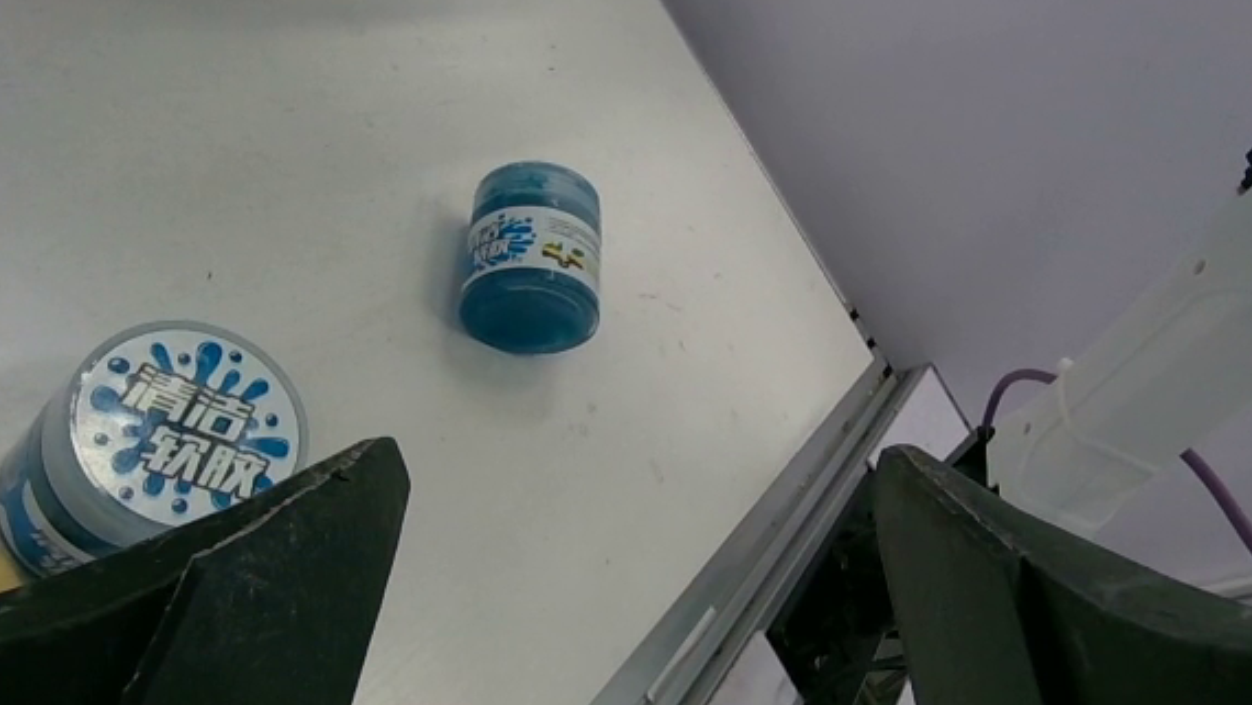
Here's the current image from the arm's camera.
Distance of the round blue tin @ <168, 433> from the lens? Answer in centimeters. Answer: Approx. 22.9 cm
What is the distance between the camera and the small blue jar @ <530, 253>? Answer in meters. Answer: Approx. 0.380 m
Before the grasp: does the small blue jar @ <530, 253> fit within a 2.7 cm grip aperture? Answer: No
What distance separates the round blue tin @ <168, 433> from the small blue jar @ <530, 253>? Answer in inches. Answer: Approx. 7.1 in
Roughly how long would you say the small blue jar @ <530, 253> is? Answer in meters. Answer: Approx. 0.092 m
